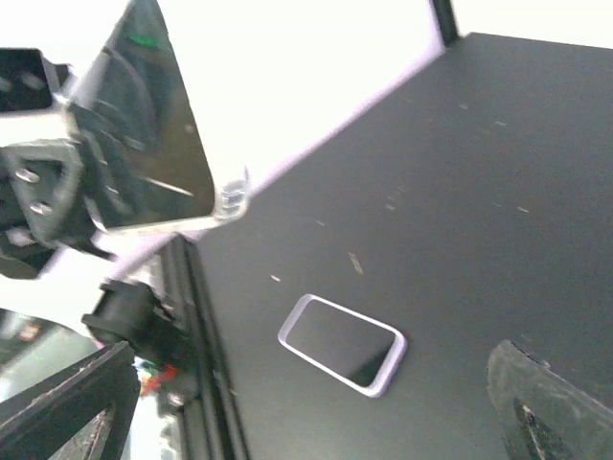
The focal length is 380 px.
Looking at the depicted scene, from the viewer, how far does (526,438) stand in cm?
7.9

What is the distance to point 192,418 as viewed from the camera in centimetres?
49.3

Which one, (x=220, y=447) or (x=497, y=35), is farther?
(x=497, y=35)

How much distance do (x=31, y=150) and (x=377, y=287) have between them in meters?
0.39

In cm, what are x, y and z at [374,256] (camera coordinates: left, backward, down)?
(-9.8, -51.8, 3.5)

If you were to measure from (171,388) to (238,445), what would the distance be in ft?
0.50

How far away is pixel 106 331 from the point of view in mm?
463

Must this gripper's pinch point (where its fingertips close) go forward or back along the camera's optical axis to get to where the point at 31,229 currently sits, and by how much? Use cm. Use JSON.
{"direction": "forward", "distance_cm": 13.6}

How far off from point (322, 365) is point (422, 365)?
0.12 metres

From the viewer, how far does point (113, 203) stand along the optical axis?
0.21m

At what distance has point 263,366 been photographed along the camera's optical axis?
49.4 cm

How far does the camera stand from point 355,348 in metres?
0.44

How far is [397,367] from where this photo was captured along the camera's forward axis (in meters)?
0.40

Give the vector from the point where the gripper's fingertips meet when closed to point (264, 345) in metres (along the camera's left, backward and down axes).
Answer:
(0.055, -0.421, 0.124)

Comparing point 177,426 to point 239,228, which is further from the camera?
point 239,228

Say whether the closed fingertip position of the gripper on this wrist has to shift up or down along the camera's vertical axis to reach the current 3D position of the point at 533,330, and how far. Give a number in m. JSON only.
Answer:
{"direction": "down", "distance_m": 0.061}

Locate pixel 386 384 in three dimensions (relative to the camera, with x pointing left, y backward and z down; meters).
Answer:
(-0.088, -0.393, 0.162)

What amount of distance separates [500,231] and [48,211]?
444 mm

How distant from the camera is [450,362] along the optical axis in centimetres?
37.5

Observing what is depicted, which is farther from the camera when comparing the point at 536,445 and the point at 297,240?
the point at 297,240

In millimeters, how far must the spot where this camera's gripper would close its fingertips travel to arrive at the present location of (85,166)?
173

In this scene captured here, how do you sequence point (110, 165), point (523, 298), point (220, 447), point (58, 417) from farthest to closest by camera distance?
point (220, 447) > point (523, 298) > point (110, 165) > point (58, 417)

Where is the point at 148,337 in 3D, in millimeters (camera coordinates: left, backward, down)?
(204, -496, 142)

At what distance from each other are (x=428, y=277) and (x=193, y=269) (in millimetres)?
461

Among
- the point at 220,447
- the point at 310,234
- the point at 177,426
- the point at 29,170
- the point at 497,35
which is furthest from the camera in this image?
the point at 497,35

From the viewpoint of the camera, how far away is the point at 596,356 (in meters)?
0.32

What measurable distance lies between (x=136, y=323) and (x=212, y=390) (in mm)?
136
